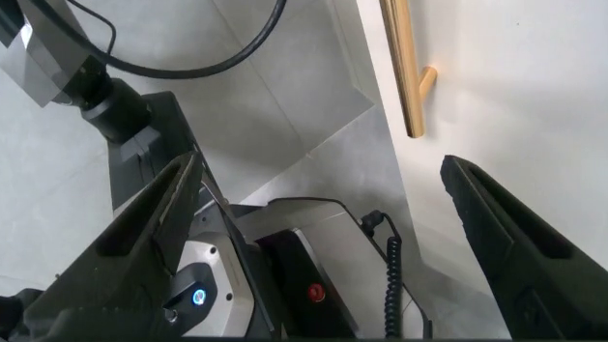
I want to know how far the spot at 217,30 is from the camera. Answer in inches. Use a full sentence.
The distance from the camera to the spot at 217,30 is 25.7 inches.

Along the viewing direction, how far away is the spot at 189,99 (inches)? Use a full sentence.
The photo places the spot at 189,99 at a depth of 28.4 inches.

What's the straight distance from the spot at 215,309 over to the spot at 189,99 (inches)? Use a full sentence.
The straight-line distance between the spot at 215,309 and the spot at 189,99 is 20.5 inches.

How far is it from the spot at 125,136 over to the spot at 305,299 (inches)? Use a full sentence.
The straight-line distance between the spot at 125,136 and the spot at 305,299 is 15.7 inches.

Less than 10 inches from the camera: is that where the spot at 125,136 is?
no

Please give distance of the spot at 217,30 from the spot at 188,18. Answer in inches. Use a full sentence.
The direct distance between the spot at 217,30 and the spot at 188,18 works out to 2.4 inches.

